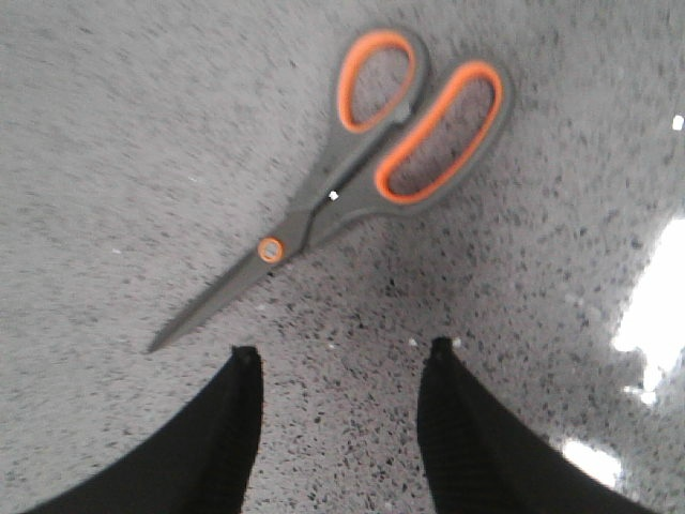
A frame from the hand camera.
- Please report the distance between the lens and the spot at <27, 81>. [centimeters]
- Maybe 29.9 centimeters.
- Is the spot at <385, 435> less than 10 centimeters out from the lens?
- No
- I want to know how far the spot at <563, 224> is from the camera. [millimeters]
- 198 millimeters, roughly.
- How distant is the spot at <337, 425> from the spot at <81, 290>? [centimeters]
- Around 15.2 centimeters.
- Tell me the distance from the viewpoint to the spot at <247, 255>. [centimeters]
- The depth is 24.0 centimeters.
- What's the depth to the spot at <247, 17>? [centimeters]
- Estimated at 25.3 centimeters.
